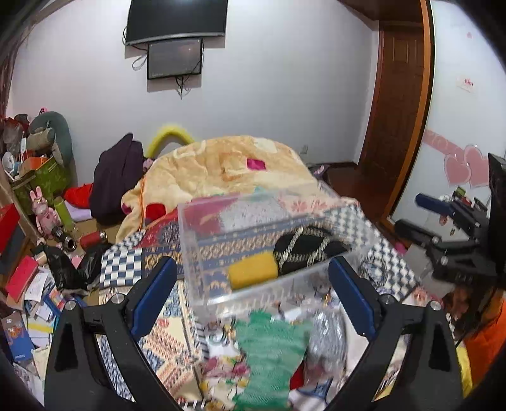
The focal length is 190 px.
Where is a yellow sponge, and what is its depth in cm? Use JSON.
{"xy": [257, 268], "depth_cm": 23.8}
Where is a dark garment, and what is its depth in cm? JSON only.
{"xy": [118, 171], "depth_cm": 66.1}
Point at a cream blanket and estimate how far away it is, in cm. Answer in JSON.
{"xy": [208, 167], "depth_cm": 76.7}
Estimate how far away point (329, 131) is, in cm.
189.8
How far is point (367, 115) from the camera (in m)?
1.90
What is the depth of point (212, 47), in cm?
107.9
